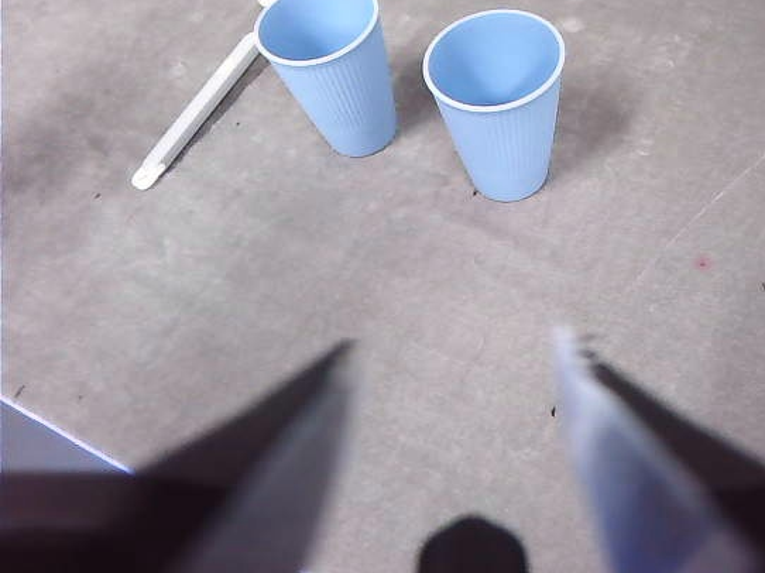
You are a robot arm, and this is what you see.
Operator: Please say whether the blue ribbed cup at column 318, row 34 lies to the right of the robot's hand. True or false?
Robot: False
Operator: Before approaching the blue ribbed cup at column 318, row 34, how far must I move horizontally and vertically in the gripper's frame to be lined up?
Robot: Left by 4.0 in / up by 1.6 in
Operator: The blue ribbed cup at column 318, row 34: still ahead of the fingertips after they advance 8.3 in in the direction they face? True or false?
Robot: True
